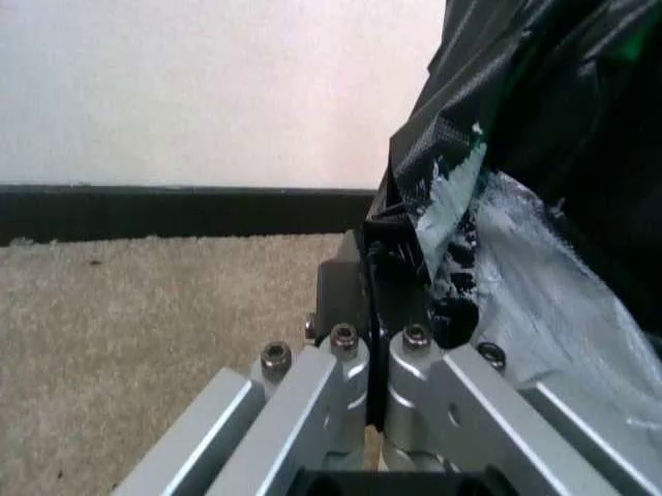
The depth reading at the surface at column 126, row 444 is 25 cm.
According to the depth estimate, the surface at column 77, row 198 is 35 cm from the camera.
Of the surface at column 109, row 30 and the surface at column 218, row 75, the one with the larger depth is the surface at column 218, row 75.
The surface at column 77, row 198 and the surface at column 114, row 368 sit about 16 cm from each other.
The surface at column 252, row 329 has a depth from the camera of 35 cm.
